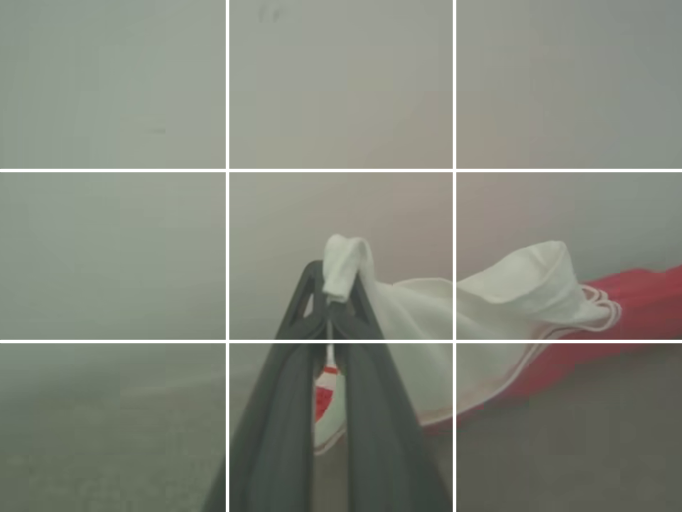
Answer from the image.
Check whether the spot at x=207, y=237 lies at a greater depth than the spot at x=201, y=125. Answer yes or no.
yes
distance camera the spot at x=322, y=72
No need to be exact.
approximately 0.32m
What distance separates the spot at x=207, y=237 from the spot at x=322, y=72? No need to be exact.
approximately 0.20m
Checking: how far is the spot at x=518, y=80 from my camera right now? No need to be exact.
approximately 0.35m
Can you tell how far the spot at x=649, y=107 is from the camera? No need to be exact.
approximately 0.39m
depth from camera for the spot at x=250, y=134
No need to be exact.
approximately 0.33m
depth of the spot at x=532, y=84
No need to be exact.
approximately 0.36m
